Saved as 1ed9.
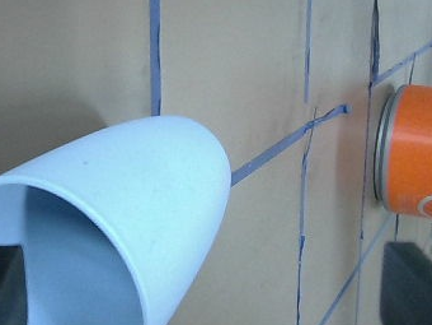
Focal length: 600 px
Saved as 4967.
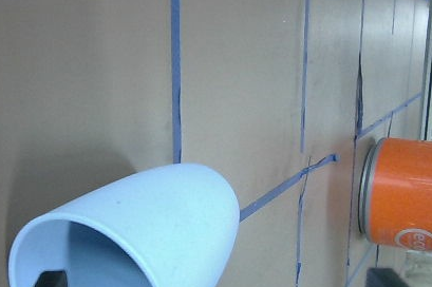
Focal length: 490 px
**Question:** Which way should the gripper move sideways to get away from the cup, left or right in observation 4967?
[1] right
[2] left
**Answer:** [1] right

